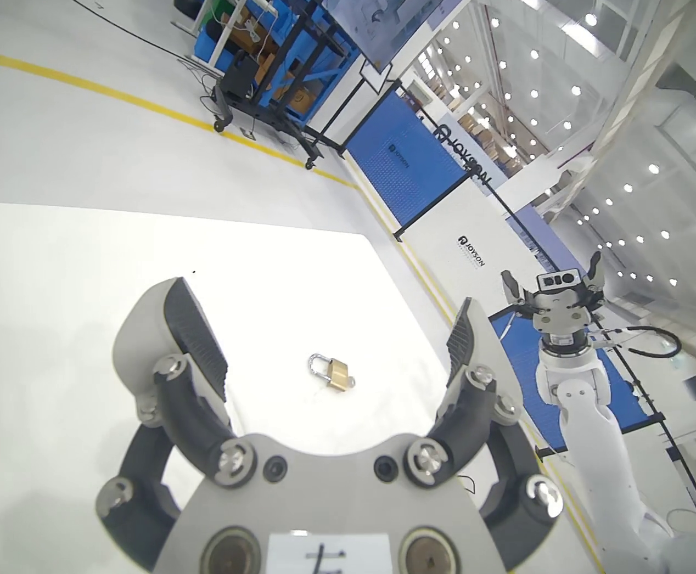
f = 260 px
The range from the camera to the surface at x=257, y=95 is 209 cm.
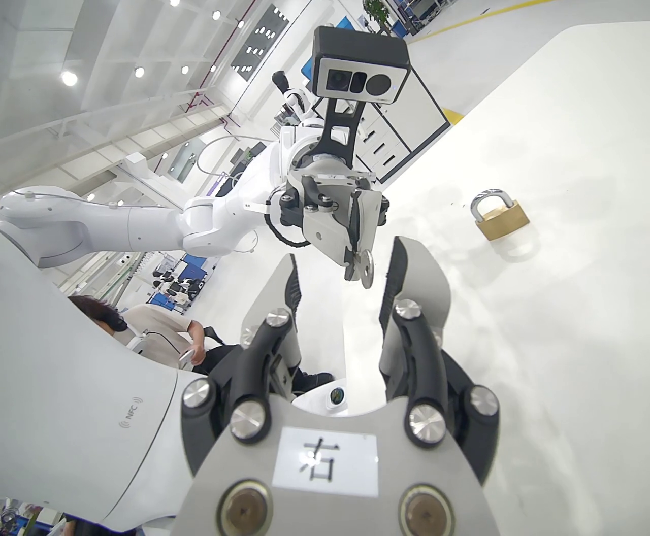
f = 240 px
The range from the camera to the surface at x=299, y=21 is 460 cm.
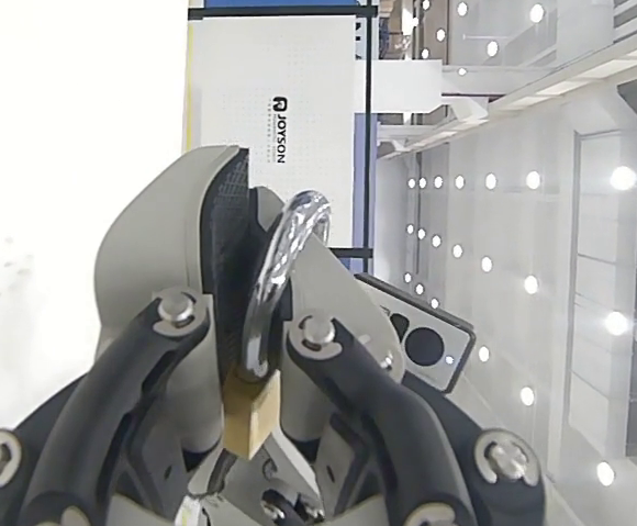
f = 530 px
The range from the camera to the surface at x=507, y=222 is 618 cm.
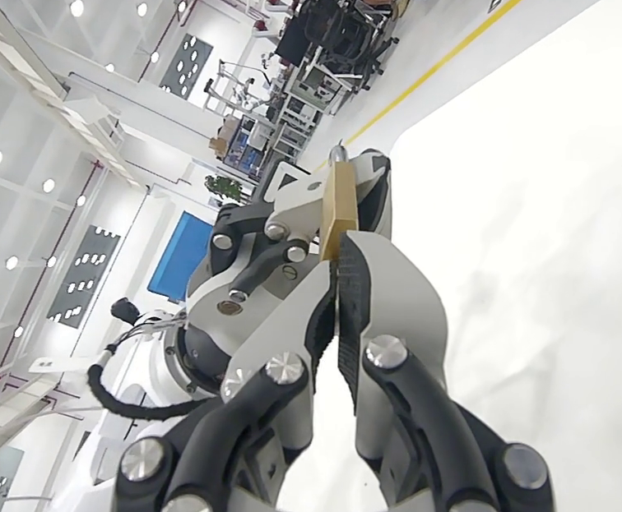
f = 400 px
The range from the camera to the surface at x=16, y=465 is 495 cm.
